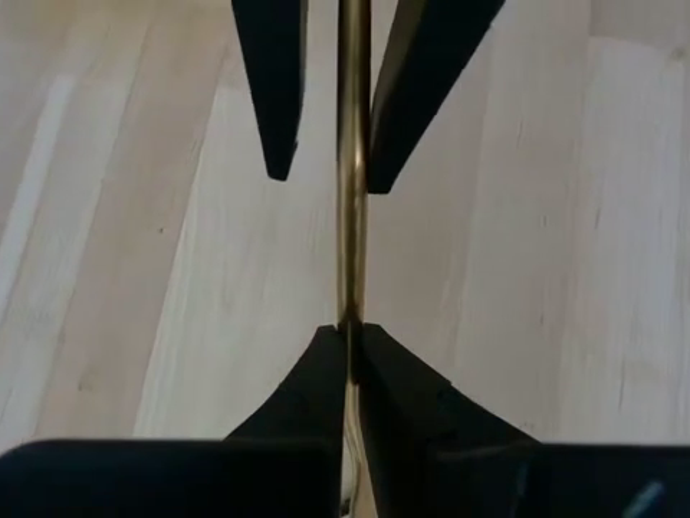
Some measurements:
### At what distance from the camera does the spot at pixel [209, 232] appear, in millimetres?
I'd say 229 mm.

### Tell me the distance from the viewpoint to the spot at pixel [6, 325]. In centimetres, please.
The depth is 21.8 cm.

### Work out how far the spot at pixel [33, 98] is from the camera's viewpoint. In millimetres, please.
243 mm, roughly.

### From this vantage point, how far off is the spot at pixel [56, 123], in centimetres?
I'd estimate 24.0 cm.

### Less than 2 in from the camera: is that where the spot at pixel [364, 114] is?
No

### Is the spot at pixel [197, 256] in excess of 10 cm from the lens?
Yes

